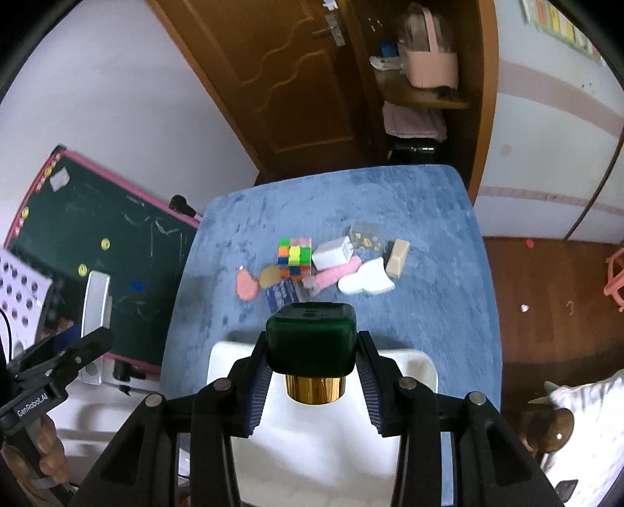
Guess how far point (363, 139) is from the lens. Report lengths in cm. 123.8 cm
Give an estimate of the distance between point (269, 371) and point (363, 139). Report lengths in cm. 144.7 cm
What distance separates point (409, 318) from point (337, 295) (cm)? 12.0 cm
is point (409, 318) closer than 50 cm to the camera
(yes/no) yes
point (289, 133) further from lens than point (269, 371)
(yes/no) yes
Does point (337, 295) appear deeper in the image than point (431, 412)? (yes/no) yes
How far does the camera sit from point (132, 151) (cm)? 64.1 cm
